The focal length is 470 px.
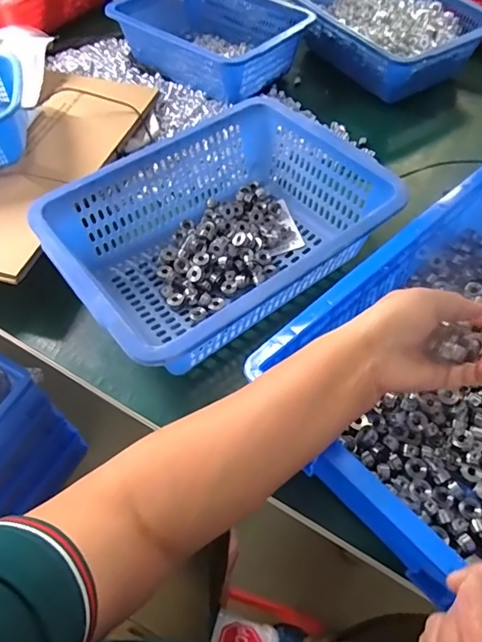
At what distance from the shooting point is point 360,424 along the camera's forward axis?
0.471 m

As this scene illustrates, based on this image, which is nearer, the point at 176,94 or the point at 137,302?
the point at 137,302

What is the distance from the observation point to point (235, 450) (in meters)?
0.332

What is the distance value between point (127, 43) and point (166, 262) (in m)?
0.538

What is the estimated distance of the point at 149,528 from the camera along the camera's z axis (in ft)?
1.026

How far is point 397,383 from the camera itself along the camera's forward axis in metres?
0.349

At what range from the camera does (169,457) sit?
32.9 cm

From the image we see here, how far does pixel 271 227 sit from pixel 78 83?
422 millimetres

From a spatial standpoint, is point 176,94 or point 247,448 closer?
point 247,448

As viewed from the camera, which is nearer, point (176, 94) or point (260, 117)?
point (260, 117)

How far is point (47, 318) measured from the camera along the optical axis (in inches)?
23.13

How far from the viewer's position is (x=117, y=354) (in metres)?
0.546

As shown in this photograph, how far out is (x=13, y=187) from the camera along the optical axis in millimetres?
627

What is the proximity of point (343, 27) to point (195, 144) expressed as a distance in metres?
0.393

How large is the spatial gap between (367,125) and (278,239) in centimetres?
32.2

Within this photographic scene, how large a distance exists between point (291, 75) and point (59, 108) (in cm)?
41.7

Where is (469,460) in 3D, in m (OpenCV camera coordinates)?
(0.219, 0.134, 0.447)

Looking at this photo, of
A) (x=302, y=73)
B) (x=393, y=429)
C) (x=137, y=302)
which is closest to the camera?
(x=393, y=429)

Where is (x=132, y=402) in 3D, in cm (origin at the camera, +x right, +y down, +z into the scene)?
(-12.1, 9.1, 51.9)

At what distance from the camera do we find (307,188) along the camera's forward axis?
0.631 m

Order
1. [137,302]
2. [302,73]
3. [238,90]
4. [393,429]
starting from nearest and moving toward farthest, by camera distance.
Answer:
[393,429] → [137,302] → [238,90] → [302,73]

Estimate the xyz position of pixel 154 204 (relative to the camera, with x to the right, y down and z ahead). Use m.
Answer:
(-0.114, -0.153, 0.611)

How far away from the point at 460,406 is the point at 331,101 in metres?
0.597
